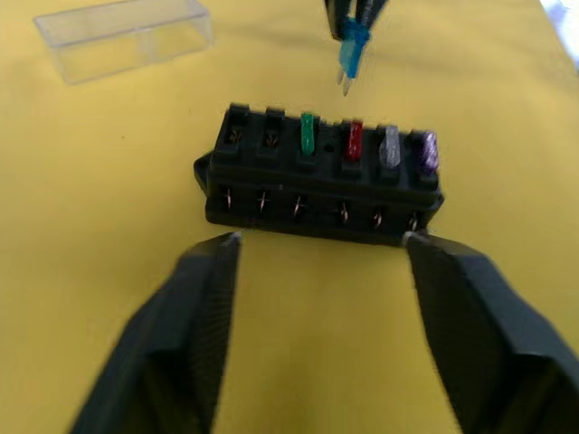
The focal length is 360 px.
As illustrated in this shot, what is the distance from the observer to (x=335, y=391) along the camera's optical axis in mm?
95

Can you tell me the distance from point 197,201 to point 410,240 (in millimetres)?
99

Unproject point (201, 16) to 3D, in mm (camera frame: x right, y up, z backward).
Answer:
(-54, 124, -220)

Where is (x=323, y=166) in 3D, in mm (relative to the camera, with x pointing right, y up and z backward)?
(14, 19, -139)

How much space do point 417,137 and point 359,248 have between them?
0.171ft

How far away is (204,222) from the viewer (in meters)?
0.15

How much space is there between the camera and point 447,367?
73 mm

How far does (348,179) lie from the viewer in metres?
0.14

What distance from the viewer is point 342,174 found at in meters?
0.14

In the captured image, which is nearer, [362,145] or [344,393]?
[344,393]

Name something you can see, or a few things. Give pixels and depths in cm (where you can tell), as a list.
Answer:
- blue fuse [353,41]: 11.1 cm
- fuse box [321,185]: 13.6 cm
- clear cover [127,36]

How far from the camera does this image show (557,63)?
26.1 cm

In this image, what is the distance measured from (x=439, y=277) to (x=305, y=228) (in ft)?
0.25

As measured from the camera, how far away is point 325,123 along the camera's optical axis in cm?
15.1

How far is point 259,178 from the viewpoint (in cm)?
13.6

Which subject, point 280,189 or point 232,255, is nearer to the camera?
point 232,255

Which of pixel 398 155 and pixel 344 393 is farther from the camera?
pixel 398 155
